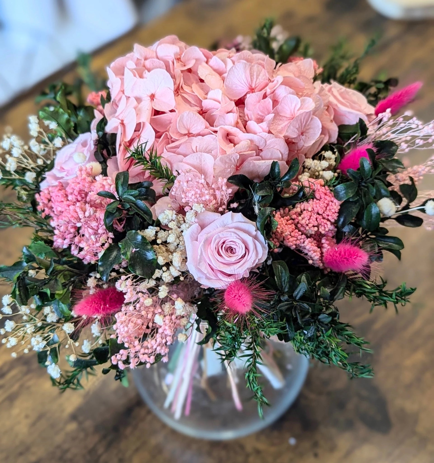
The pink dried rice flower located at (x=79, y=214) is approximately 6 cm in width.
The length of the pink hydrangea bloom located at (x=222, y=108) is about 16 cm.
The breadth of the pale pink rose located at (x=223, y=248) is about 5 cm.
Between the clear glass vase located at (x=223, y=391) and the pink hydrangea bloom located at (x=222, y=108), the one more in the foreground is the pink hydrangea bloom.
